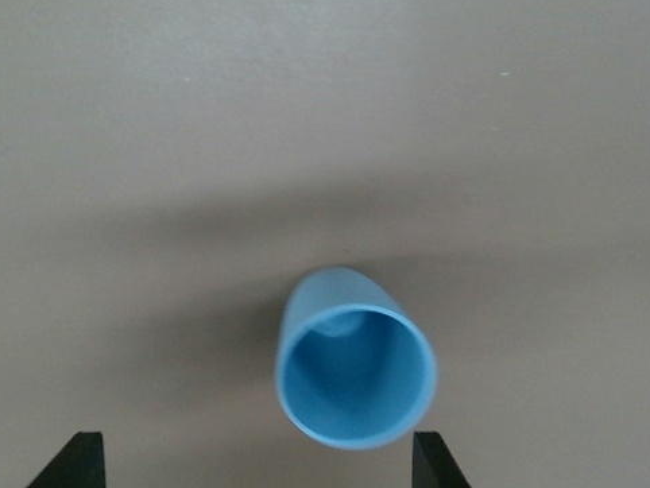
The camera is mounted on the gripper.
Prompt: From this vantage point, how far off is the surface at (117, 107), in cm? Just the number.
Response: 30.0

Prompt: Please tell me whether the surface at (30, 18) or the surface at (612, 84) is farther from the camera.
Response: surface at (612, 84)

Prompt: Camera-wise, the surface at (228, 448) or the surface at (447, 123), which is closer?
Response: surface at (447, 123)

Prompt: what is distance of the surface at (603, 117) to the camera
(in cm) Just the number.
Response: 33.4

